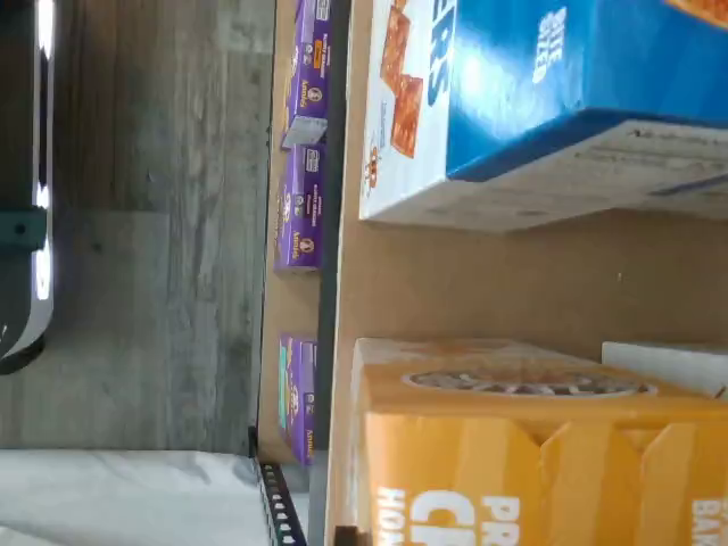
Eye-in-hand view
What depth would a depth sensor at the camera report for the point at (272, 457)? 97.0cm.
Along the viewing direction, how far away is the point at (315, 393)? 37.9cm.
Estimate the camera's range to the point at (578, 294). 35.3cm.
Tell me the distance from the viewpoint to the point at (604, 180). 18.6cm.
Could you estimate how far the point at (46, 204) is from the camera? 71.1cm.
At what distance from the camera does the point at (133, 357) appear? 99.4cm.
